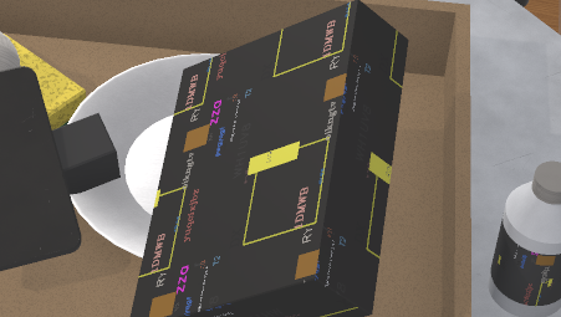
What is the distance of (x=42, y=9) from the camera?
4.664 feet

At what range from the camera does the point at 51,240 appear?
4.047 feet

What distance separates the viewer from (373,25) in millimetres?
1177

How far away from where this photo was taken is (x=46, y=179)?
1248 mm

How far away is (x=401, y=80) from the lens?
46.62 inches

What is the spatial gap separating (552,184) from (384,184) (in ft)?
0.44

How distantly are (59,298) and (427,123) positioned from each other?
342 mm

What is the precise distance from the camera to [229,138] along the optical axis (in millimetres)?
1196

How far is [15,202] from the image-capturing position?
4.069 ft

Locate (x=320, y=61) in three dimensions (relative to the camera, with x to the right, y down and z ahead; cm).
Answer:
(2.7, -6.6, 116.6)

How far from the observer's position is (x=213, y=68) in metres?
1.25

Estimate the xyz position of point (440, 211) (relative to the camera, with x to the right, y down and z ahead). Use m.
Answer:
(0.125, 0.042, 1.334)
